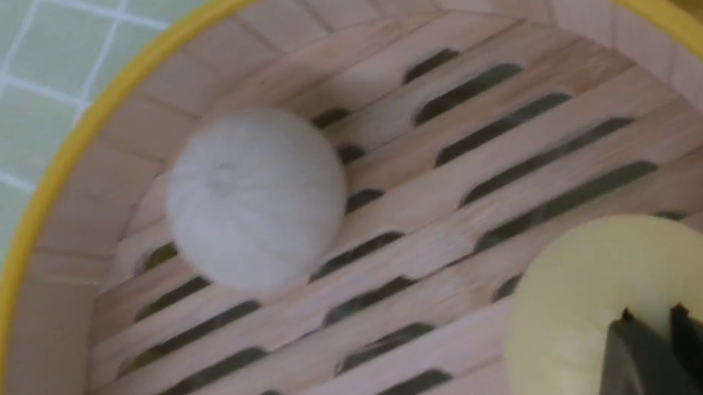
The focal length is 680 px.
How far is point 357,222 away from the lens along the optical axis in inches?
8.47

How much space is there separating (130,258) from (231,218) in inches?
2.33

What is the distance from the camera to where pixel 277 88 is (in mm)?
230

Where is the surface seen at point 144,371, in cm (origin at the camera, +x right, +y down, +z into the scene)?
(-7.1, 6.0, 23.8)

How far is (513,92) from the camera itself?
20.3 cm

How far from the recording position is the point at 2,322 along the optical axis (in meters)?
0.214

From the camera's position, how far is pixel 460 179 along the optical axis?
0.671 ft

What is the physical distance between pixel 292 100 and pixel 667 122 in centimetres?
11.5

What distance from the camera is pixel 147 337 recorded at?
0.780 ft

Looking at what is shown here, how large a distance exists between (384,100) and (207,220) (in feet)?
0.219

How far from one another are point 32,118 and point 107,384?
0.536 ft

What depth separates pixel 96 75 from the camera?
0.331 meters

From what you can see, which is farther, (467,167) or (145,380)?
(145,380)

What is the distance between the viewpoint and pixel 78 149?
0.215 metres

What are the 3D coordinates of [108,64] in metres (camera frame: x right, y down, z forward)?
(-0.113, -0.062, 0.329)

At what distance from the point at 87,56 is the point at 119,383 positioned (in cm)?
17.0

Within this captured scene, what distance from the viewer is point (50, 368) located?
0.225 m

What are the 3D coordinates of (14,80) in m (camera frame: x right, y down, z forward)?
(-0.170, -0.059, 0.358)

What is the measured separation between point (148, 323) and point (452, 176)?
0.116 meters
